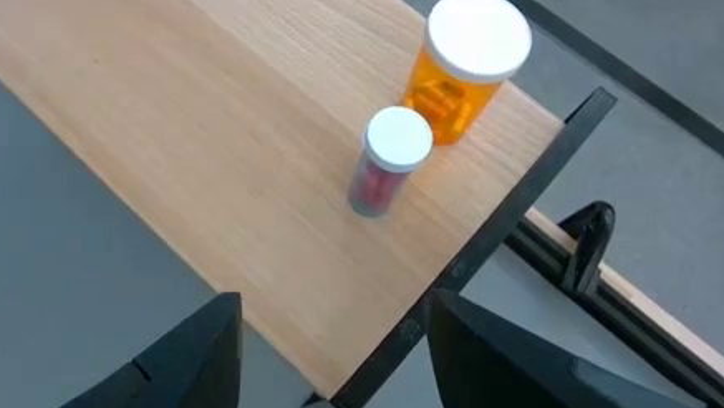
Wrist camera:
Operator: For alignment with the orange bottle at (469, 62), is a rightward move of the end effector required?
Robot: Yes
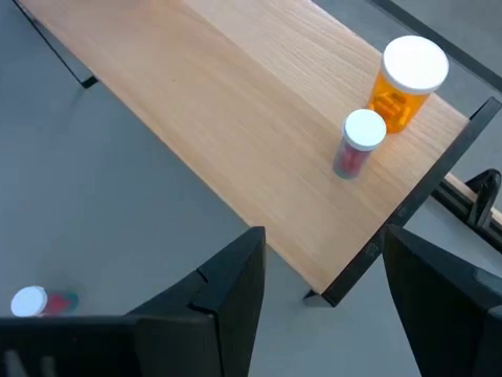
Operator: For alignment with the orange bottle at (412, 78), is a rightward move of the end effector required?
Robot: Yes
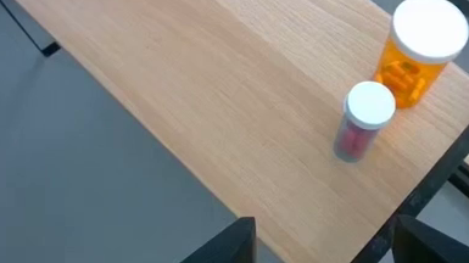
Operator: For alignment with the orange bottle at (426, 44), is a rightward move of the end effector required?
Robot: Yes
